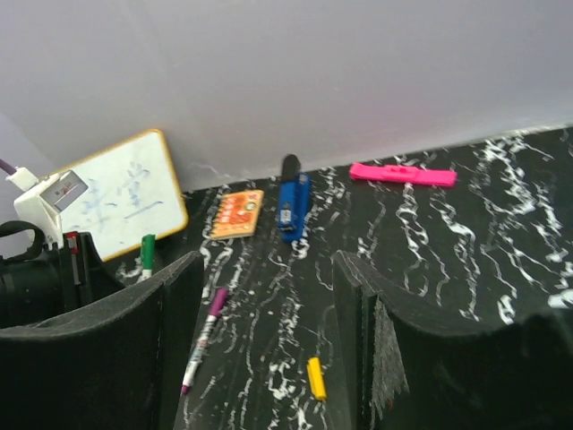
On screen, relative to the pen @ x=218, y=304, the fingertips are higher.
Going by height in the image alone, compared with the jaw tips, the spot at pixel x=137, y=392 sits lower.
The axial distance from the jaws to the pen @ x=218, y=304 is 0.14 m.
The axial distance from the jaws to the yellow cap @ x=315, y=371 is 0.03 m.
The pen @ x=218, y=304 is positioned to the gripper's left.
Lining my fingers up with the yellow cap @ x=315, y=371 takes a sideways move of 0.04 m right.
